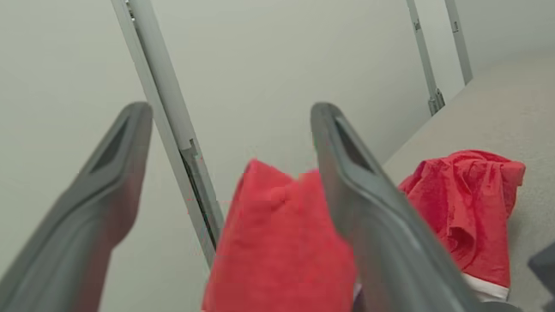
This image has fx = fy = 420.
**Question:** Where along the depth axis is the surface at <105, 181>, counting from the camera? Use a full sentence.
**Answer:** In camera coordinates, the surface at <105, 181> has a depth of 8.0 centimeters.

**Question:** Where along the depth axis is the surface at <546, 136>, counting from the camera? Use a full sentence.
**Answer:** In camera coordinates, the surface at <546, 136> has a depth of 69.8 centimeters.

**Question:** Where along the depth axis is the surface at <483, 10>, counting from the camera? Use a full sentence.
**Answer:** In camera coordinates, the surface at <483, 10> has a depth of 127.5 centimeters.

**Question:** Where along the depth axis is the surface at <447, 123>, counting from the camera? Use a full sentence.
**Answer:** In camera coordinates, the surface at <447, 123> has a depth of 89.6 centimeters.

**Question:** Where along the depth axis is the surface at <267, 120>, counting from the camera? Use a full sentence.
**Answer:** In camera coordinates, the surface at <267, 120> has a depth of 96.6 centimeters.

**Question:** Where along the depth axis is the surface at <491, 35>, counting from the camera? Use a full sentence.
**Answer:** In camera coordinates, the surface at <491, 35> has a depth of 130.3 centimeters.

